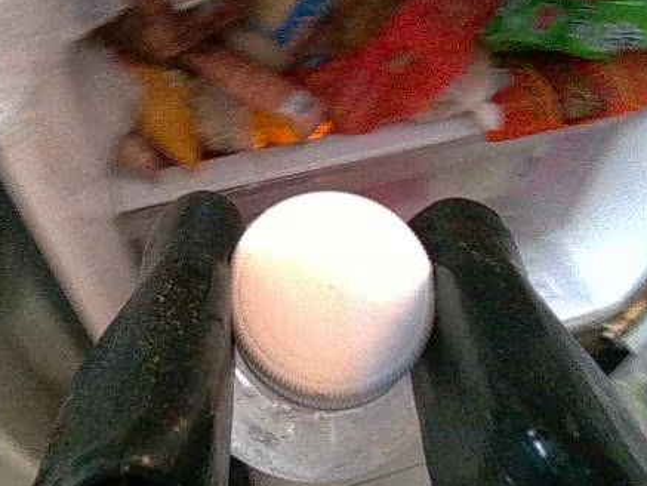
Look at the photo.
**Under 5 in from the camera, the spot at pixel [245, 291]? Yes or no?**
Yes.

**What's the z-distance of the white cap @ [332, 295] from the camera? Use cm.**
Somewhere near 8.0 cm.

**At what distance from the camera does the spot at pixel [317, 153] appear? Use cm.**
It's about 59.0 cm away.

